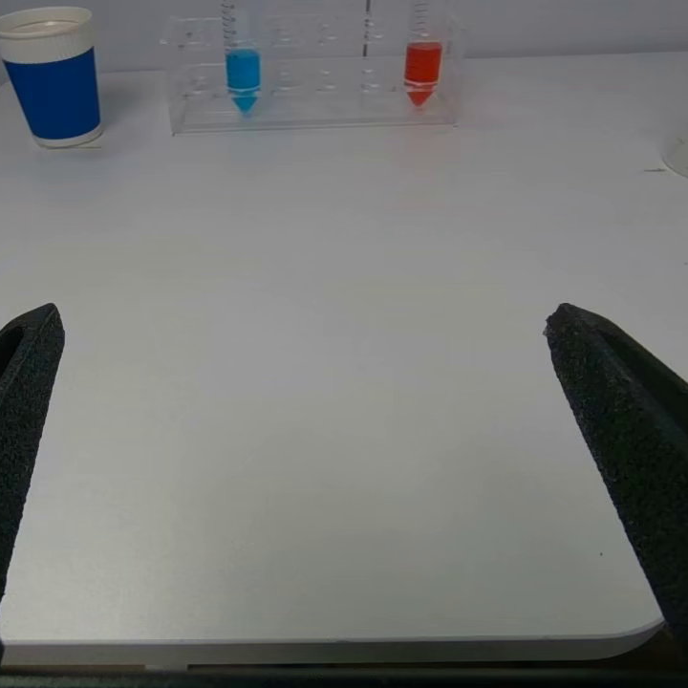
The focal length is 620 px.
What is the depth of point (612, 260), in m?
0.366
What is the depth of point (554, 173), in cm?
45.4
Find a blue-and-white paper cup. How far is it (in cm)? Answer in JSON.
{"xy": [43, 36], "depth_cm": 45.6}
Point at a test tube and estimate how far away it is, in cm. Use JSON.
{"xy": [425, 49], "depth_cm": 50.2}
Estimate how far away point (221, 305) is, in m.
0.348
